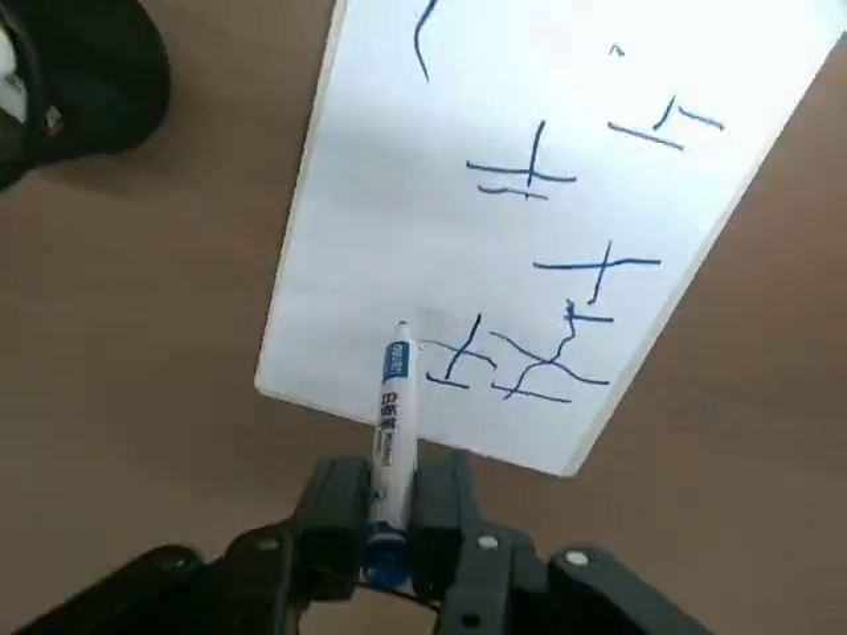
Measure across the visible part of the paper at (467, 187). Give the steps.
Physical size ~ 21.9 cm
Edge pixels: (306, 152), (711, 242)
Size in the image = sqrt((711 - 306)**2 + (242 - 152)**2) = 415 px
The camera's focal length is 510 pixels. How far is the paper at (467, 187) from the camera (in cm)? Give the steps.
Distance from the camera = focal length * physical size / size in the image = 510 * 21.9 / 415 = 26.9 cm
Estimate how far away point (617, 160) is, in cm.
25.6
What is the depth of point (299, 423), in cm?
33.6
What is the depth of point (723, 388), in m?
0.32
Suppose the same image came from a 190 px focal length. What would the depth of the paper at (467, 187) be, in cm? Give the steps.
Distance from the camera = focal length * physical size / size in the image = 190 * 21.9 / 415 = 10.0 cm
